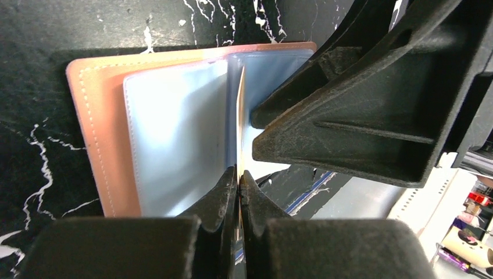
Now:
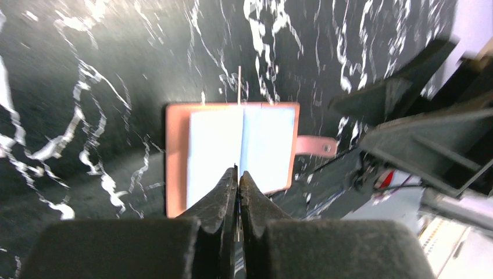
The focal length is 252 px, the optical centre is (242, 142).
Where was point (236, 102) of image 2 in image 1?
[214, 46]
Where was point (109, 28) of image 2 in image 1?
out of view
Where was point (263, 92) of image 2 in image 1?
[260, 23]
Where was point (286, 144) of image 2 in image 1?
hidden
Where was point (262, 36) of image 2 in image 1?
out of view
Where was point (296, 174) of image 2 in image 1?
hidden
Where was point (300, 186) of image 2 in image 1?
hidden
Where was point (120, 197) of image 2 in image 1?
[10, 243]
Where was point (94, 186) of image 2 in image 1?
out of view
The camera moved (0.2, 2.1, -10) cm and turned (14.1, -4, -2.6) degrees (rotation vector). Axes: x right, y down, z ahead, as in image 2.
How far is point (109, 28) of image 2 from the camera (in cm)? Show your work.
Match in image 1: out of view, so can't triangulate
Depth ≈ 16.8 cm
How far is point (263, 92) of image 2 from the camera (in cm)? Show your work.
Match in image 1: (260, 23)
Lens distortion: small
Corrected for the turn = (260, 23) rotated by (-14.1, 4, 2.6) degrees = (279, 93)
Parallax in x = 279 − 263 = 16 px
Pixels from centre = 279 − 242 = 37 px
Depth = (focal length × move right − pixels from centre × move ahead) / parallax = (252 × 0.2 − 37 × (-10)) / 16 = (50.4 − (-370)) / 16 = 420.4 / 16 = 26.3 cm
